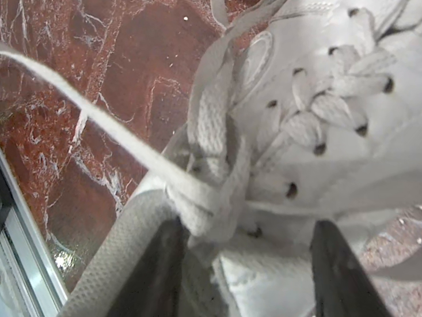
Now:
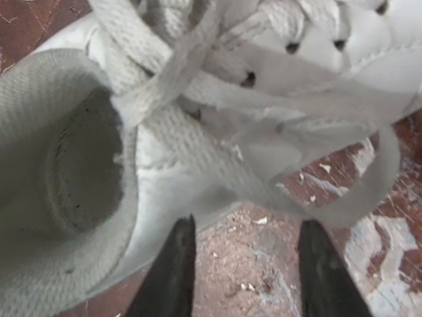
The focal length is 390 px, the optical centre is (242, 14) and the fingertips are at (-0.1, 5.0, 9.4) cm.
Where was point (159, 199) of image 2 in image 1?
[255, 306]
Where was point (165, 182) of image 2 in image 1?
[254, 292]
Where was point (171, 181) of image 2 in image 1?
[259, 290]
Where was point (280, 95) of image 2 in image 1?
[322, 195]
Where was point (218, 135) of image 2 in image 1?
[281, 244]
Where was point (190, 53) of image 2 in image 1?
[232, 198]
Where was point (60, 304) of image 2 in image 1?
out of view
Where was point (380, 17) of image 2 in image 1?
[389, 95]
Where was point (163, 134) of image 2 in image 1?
[238, 257]
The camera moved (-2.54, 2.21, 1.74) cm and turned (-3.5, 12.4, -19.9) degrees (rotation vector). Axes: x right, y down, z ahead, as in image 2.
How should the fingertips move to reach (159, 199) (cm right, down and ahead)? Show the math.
Same point in image 1: (255, 306)
Lens distortion: small, but non-square pixels can throw off triangulation
Estimated depth ~ 9.4 cm
Right of the camera ~ -2.0 cm
Down from the camera ~ 4.2 cm
From the fingertips = (right, down, depth) - fingertips = (-2.0, 4.2, 9.4) - (-0.1, 5.0, 9.4) = (-1.9, -0.8, 0.0) cm
Is that point where the fingertips would close? yes
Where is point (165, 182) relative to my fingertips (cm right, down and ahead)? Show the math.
Same point in image 1: (254, 292)
Lens distortion: small, but non-square pixels can throw off triangulation
Estimated depth ~ 9.2 cm
Right of the camera ~ -1.8 cm
Down from the camera ~ 3.7 cm
From the fingertips = (right, down, depth) - fingertips = (-1.8, 3.7, 9.2) - (-0.1, 5.0, 9.4) = (-1.7, -1.3, -0.2) cm
Is that point where the fingertips would close? maybe
